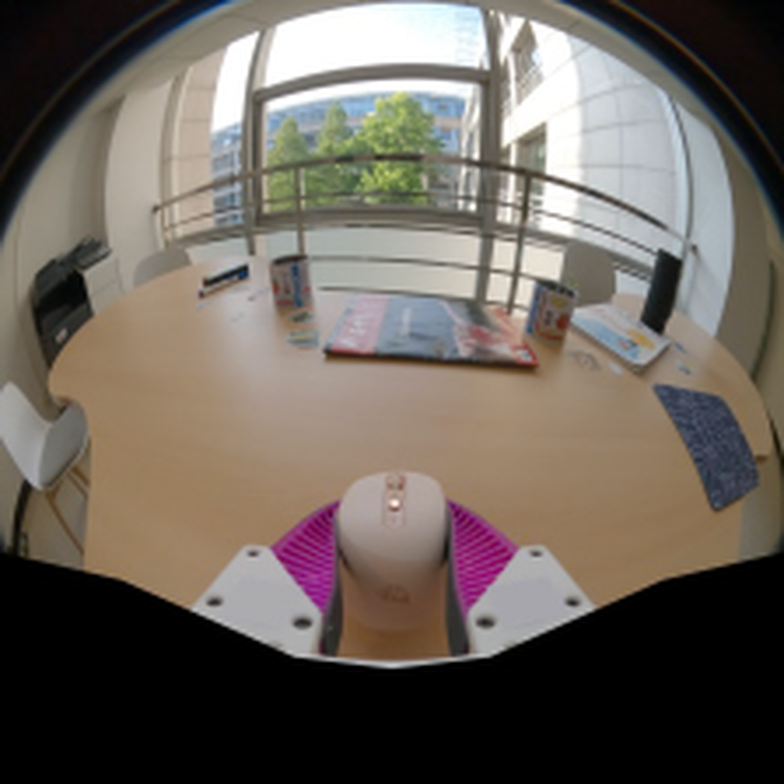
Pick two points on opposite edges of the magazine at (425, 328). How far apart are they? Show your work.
Real size ≈ 28.2 cm
Edges: (339, 321), (524, 336)
Apparent size = √((524 − 339)² + (336 − 321)²) = 186 px
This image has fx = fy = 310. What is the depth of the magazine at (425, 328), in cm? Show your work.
Distance from the camera = focal length × real size ÷ apparent size = 310 × 28.2 ÷ 186 = 47.0 cm
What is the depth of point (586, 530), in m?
0.194
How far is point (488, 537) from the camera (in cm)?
10.6
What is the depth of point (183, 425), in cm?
28.0
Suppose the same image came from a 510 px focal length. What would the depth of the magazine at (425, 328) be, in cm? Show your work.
Distance from the camera = focal length × real size ÷ apparent size = 510 × 28.2 ÷ 186 = 77.3 cm
